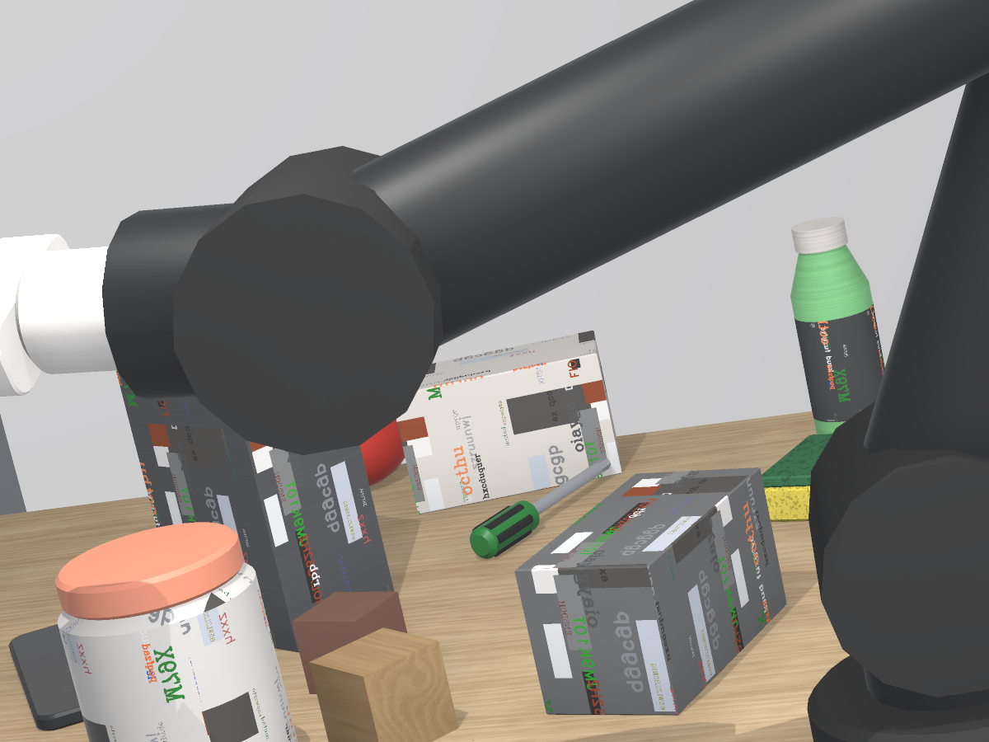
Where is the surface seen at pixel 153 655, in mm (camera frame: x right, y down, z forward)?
(-142, 119, 1041)

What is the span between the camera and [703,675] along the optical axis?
3.613 ft

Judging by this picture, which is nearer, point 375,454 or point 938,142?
point 375,454

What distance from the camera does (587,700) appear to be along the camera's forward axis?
1.099 m

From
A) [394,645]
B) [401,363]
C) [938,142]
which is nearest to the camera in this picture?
[401,363]

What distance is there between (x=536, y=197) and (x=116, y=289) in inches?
6.00

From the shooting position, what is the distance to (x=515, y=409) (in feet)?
4.735

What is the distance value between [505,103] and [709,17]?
77 mm

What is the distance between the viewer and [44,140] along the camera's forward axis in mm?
3881

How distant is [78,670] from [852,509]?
1.162ft

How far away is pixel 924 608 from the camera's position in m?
0.910

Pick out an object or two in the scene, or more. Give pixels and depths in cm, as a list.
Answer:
- box [652, 593]: 106.5 cm
- bottle [834, 324]: 139.0 cm

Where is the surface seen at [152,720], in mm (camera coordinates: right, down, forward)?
(-144, 147, 1048)

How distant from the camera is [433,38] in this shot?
4.004 metres

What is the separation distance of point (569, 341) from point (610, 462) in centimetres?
8.1

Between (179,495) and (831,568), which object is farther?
(179,495)

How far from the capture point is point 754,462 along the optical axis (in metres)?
1.417

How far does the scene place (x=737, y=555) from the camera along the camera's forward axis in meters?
1.139
